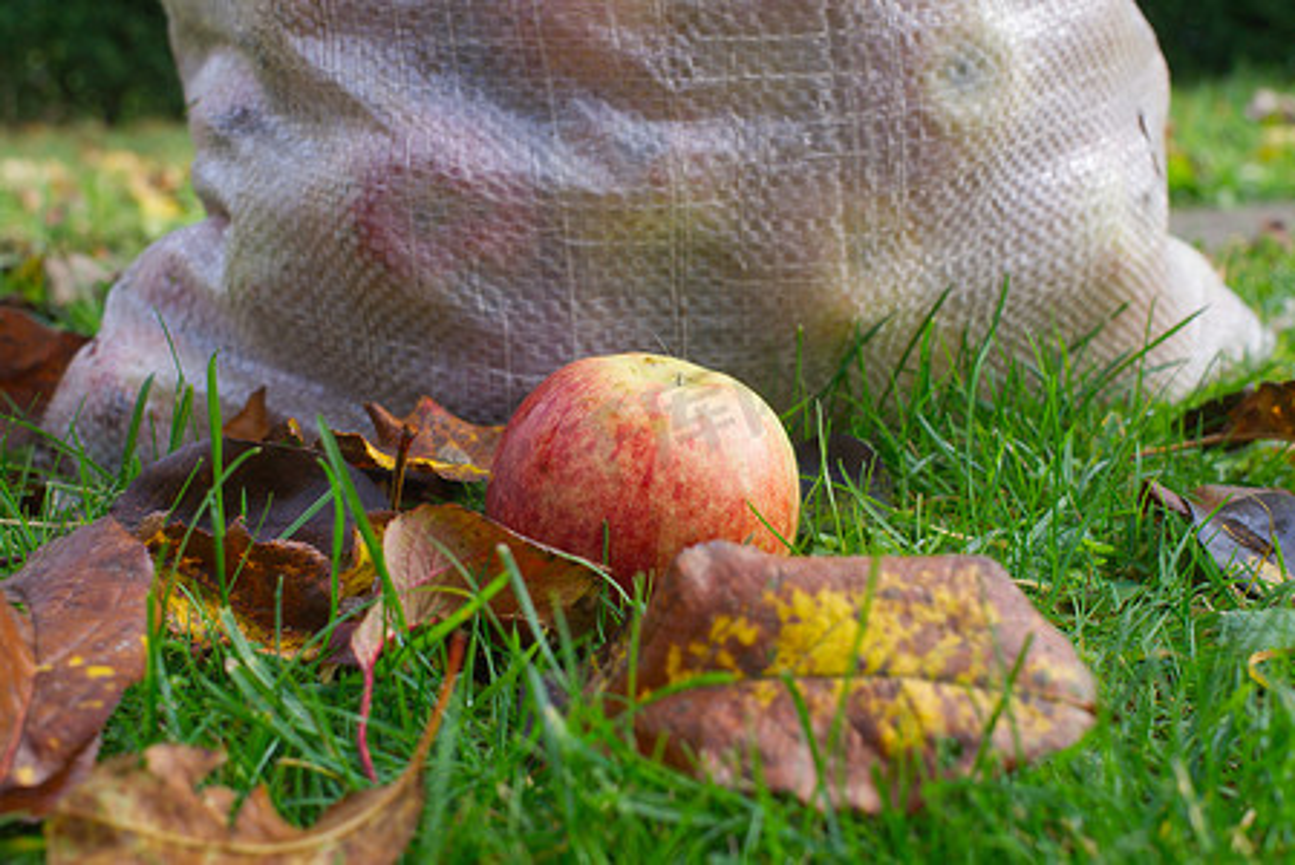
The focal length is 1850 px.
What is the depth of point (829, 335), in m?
0.554
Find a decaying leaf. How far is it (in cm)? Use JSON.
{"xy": [846, 670], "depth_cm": 36.2}
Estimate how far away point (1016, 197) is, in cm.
55.9
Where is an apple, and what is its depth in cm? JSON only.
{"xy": [644, 465], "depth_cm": 43.5}
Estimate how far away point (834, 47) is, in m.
0.523
